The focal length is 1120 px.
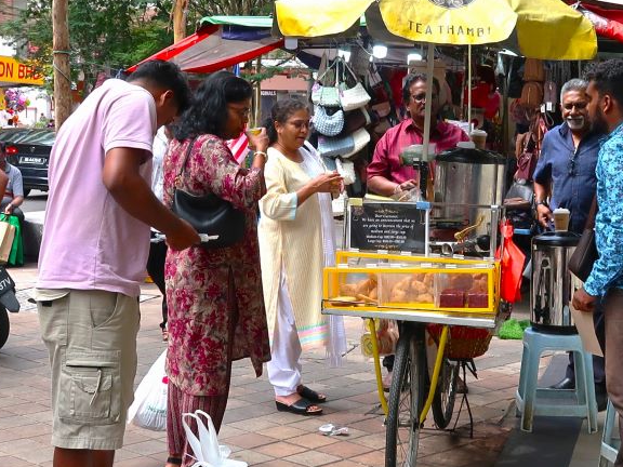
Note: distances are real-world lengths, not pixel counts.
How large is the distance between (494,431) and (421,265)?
1.61 m

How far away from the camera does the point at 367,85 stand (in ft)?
31.3

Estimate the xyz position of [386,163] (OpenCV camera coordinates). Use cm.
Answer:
(45, -42, 677)

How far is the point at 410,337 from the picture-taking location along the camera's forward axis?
4.64 meters

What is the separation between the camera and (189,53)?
9279 millimetres

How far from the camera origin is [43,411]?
6280 mm

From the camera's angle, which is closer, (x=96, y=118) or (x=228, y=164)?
(x=96, y=118)

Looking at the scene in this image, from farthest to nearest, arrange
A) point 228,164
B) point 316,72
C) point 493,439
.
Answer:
point 316,72, point 493,439, point 228,164

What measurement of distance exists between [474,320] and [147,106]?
1.60 metres

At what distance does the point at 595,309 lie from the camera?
193 inches

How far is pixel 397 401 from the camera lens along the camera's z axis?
14.3 feet

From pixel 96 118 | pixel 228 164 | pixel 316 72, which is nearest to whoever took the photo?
pixel 96 118

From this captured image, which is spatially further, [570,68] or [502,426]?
[570,68]

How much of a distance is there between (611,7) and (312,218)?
385 cm

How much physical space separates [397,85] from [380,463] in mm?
5138

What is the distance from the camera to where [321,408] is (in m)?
6.39

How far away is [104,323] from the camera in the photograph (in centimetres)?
371

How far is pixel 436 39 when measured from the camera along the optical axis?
191 inches

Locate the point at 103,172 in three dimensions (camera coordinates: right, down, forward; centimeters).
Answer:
(-67, -20, 364)

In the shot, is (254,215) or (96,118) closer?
(96,118)

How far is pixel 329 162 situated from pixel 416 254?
4258mm

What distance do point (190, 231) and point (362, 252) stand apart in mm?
1237

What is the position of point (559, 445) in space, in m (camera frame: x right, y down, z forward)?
(1.24, 1.06, 5.57)
